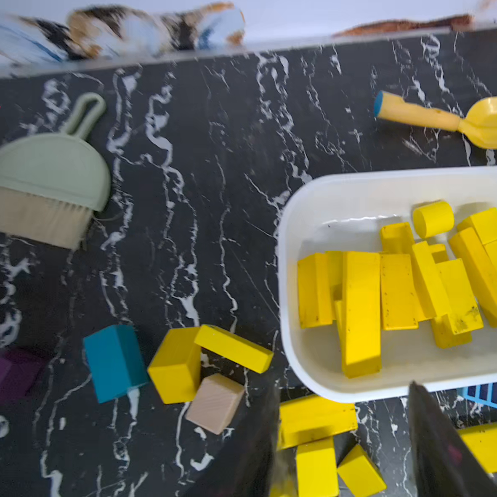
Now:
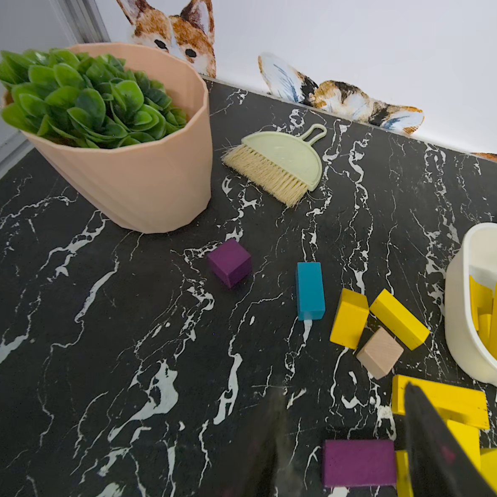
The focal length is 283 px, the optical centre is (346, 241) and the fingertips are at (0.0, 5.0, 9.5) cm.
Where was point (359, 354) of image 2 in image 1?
[189, 416]
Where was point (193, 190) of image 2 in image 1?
out of view
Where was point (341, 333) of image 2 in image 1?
[171, 392]
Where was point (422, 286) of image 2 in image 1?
[273, 280]
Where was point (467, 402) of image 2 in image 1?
[330, 409]
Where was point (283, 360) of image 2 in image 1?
[112, 451]
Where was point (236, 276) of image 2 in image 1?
[18, 386]
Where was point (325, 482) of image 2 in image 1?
out of view
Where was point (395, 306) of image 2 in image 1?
[221, 340]
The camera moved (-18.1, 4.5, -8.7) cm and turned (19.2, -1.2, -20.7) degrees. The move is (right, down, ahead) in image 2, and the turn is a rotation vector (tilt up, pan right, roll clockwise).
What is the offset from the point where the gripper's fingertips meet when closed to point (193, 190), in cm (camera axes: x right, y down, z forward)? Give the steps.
In image 1: out of view, so can't triangulate
Depth ≈ 28.1 cm
Right of the camera ≈ -15.1 cm
Down from the camera ≈ -4.7 cm
From the fingertips = (right, down, depth) - fingertips = (-15.1, -4.7, 28.1) - (0.0, 5.0, 9.5) = (-15.1, -9.7, 18.6) cm
Between the fingers? no
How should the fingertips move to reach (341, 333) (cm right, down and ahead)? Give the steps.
In image 1: (171, 392)
Lens distortion: small
Without the rotation = (171, 392) rotated by (-19.2, 1.2, 20.7) degrees = (70, 441)
Shift in x = 70 - 341 = -271 px
Pixels from centre = 70 - 346 = -276 px
Depth = (focal length · move right - pixels from centre · move ahead) / shift = (283 · (-18.1) - (-276) · (-8.7)) / (-271) = (-5122.3 - 2401.2) / (-271) = -7523.5 / (-271) = 27.8 cm
Right of the camera ≈ -0.5 cm
Down from the camera ≈ 8.4 cm
From the fingertips = (right, down, depth) - fingertips = (-0.5, 8.4, 27.8) - (0.0, 5.0, 9.5) = (-0.5, 3.4, 18.3) cm
Between the fingers? no
